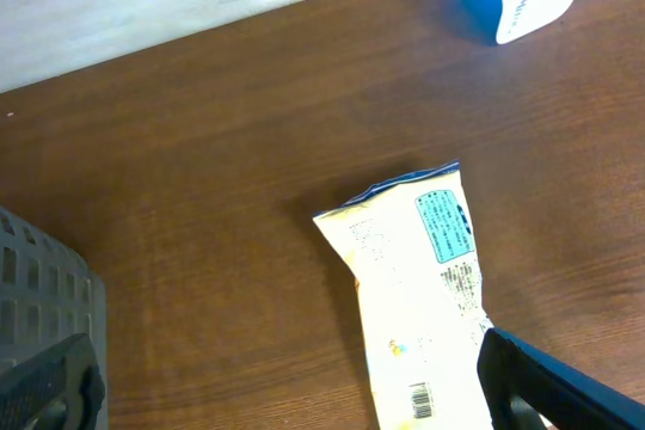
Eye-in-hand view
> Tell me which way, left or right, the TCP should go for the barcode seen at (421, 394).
right
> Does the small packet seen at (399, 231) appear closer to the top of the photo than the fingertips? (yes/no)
yes
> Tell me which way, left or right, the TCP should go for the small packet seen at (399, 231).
right
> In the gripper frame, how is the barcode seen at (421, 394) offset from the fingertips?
right 10.4 centimetres / down 18.9 centimetres / forward 14.1 centimetres
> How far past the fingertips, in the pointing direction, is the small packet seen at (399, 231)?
21.5 centimetres
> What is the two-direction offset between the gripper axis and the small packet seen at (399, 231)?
right 9.2 centimetres / down 8.2 centimetres
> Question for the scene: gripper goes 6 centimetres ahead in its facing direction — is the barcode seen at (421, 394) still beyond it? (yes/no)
yes
